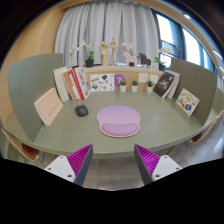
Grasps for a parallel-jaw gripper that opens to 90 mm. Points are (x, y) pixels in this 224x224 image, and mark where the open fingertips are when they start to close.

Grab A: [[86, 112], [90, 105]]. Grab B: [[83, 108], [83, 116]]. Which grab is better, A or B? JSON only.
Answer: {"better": "B", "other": "finger_hits_object"}

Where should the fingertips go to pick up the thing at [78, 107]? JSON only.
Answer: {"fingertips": [[74, 112], [89, 110]]}

